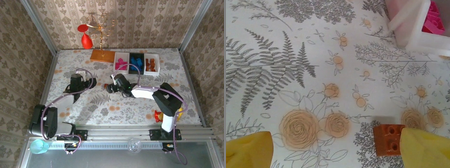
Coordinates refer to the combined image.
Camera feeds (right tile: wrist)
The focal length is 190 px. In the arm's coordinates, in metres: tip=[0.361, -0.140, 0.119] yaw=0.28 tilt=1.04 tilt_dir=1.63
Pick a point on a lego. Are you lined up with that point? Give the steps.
Lego: pixel (388, 138)
Where the gripper would land, going straight down: (297, 160)
Error right in the image ≈ 0.090 m
Error up in the image ≈ 0.021 m
Image right, in the arm's axes = (cos(yaw), sin(yaw)) = (cos(0.28), sin(0.28)) = (0.961, 0.276)
Image up, in the arm's axes = (-sin(yaw), cos(yaw)) = (-0.276, 0.961)
Move = error right × image right + error up × image up = 0.090 × (0.961, 0.276) + 0.021 × (-0.276, 0.961) = (0.081, 0.045) m
Goal = tip + move = (0.361, -0.140) + (0.081, 0.045) = (0.442, -0.095) m
Distance to move = √(0.081² + 0.045²) = 0.093 m
Lined up (within 0.02 m)? 0.093 ≥ 0.02, so no
